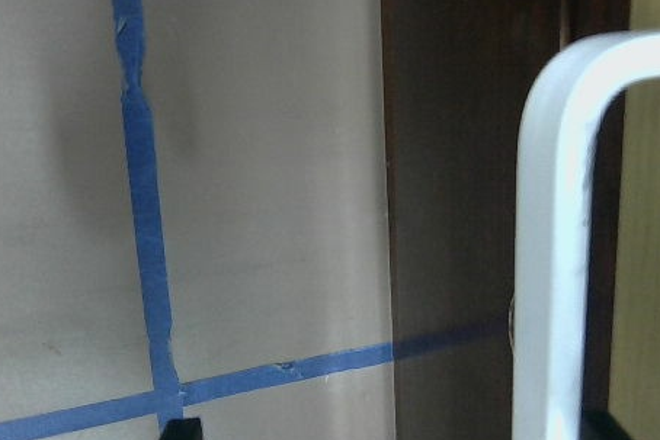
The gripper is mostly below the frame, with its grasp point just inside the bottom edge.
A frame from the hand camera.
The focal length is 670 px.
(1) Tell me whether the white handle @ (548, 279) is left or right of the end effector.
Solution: Right
